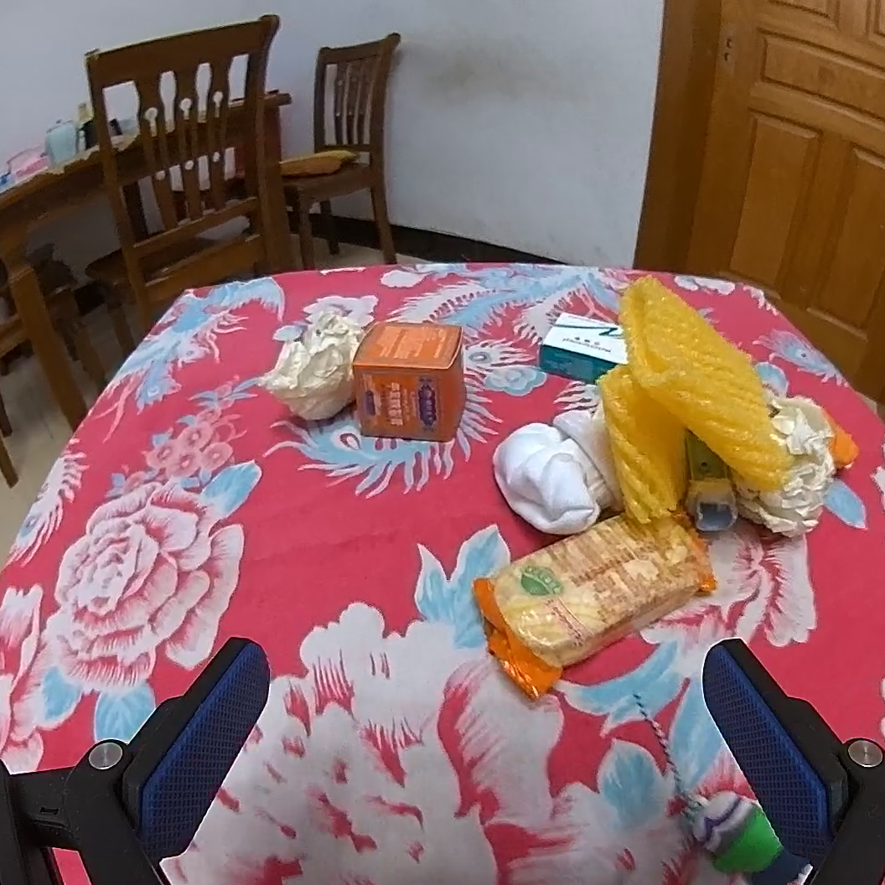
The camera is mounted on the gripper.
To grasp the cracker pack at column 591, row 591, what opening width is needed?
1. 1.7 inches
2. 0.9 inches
1
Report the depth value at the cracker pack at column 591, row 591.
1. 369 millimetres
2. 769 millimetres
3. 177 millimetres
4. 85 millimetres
3
